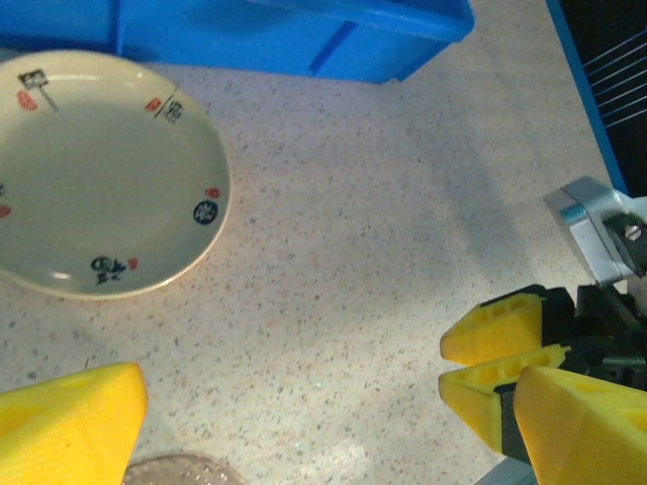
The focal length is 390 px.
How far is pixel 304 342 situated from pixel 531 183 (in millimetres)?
361

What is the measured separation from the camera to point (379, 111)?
14.79 inches

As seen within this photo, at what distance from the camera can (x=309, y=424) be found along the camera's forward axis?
0.890 ft

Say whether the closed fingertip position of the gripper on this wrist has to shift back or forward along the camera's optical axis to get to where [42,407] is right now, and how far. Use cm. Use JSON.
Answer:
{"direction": "back", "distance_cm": 2.3}

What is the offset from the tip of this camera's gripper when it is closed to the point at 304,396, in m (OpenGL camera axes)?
(-0.014, -0.074, -0.181)

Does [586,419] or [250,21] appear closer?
[586,419]

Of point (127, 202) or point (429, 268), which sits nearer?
point (127, 202)

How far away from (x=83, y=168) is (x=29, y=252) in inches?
2.28

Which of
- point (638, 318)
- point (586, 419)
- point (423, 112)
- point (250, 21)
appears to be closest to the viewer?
point (586, 419)

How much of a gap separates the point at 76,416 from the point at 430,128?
1.310ft

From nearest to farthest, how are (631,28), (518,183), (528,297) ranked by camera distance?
1. (528,297)
2. (518,183)
3. (631,28)

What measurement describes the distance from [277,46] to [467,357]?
0.25 metres

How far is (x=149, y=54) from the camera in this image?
0.864ft

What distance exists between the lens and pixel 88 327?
221 mm

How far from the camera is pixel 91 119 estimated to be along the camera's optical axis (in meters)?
0.24

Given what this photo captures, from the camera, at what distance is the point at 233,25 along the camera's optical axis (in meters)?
0.25

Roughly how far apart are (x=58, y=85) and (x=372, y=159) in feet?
0.78

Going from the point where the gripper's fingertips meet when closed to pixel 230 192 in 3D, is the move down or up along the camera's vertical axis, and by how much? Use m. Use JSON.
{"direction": "up", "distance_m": 0.067}

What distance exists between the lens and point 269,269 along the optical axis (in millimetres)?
283

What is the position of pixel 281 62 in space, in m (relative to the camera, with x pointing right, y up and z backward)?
(-0.033, 0.142, -0.308)

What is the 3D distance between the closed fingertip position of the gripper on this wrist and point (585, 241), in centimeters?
13.7

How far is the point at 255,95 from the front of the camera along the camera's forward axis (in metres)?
0.31

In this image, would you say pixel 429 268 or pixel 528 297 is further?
pixel 429 268

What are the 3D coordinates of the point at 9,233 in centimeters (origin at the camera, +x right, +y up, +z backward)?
(-16.9, 0.4, -20.9)

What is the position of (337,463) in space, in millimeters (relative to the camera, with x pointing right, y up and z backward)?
(10, -155, -274)

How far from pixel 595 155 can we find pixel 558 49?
175 millimetres

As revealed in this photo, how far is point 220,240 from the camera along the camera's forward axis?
0.887 feet
